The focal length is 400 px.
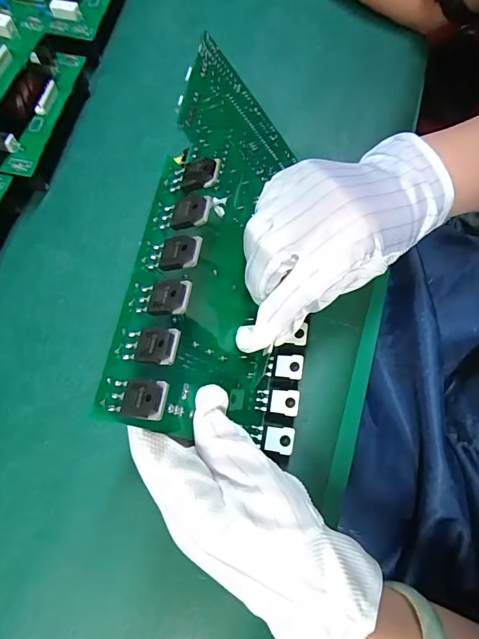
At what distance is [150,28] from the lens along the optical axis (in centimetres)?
38.3

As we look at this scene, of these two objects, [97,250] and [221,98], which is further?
[97,250]

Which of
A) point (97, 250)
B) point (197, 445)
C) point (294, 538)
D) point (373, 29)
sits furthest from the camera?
point (373, 29)

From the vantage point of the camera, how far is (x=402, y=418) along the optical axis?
34.9 centimetres

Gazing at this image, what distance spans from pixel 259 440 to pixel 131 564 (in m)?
0.10

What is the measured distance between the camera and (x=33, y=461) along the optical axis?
24.9 cm

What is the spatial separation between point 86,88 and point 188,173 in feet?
0.73

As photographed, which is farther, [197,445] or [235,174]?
[235,174]

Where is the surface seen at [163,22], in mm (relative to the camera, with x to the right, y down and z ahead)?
(-73, -285, 388)

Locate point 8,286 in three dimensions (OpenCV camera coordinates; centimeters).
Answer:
(-16.8, -2.4, 29.4)

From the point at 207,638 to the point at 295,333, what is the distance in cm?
18.1

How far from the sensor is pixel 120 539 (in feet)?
0.79

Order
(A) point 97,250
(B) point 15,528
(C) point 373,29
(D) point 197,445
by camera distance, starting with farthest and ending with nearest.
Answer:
(C) point 373,29 > (A) point 97,250 > (B) point 15,528 > (D) point 197,445

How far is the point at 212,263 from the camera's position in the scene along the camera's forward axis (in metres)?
0.26

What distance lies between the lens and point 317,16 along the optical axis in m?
0.41

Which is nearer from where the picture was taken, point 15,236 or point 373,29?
point 15,236

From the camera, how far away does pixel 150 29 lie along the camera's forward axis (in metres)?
0.38

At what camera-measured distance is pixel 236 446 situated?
203 millimetres

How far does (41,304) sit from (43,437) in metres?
0.09

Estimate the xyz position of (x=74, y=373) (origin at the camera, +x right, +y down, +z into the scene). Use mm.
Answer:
(-111, 37, 272)

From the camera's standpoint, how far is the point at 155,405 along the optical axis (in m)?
0.16

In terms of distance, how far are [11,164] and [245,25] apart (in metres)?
0.27

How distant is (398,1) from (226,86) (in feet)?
0.91
